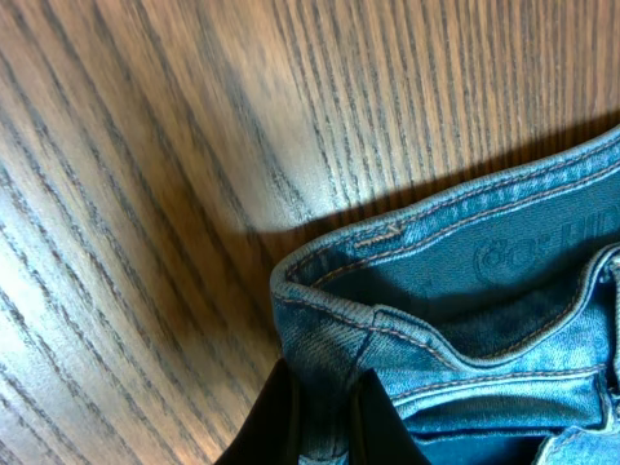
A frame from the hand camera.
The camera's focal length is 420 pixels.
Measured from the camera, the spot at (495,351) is 10.9 centimetres away.
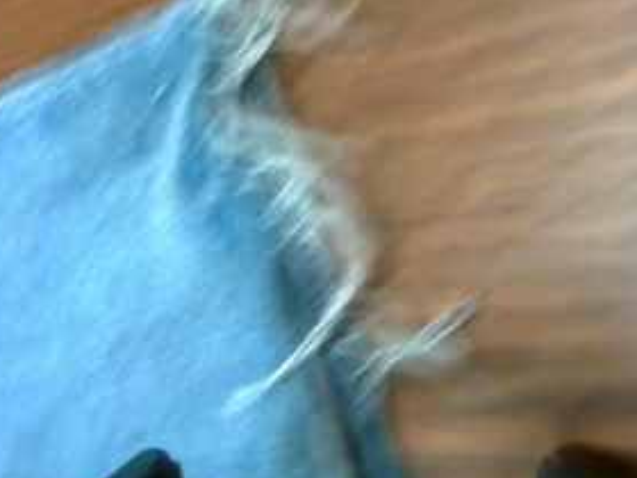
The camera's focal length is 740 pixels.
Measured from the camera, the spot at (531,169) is 9.2 centimetres away.
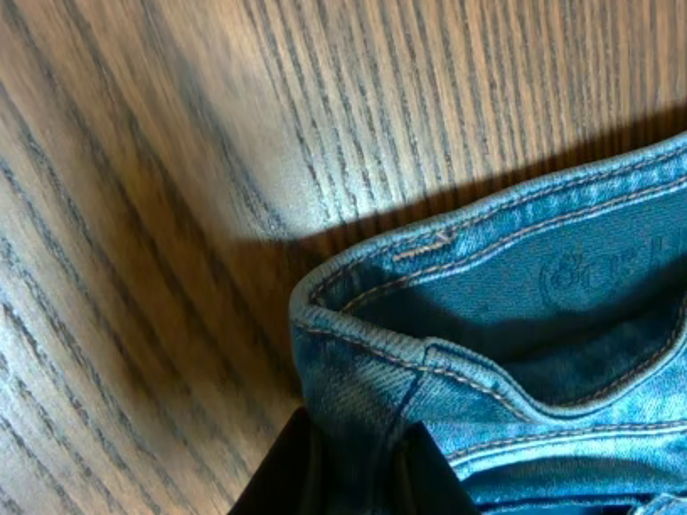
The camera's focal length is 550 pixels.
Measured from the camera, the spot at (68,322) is 8.7 centimetres away.
